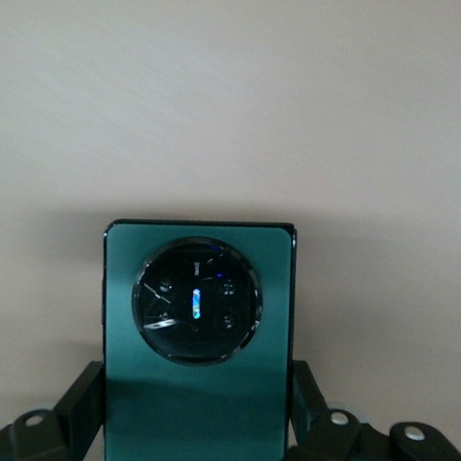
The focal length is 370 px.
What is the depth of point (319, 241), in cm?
19.1
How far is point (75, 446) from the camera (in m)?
0.119
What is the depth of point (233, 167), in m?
0.181
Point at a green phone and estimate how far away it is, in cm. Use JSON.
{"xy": [200, 335], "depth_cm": 13.1}
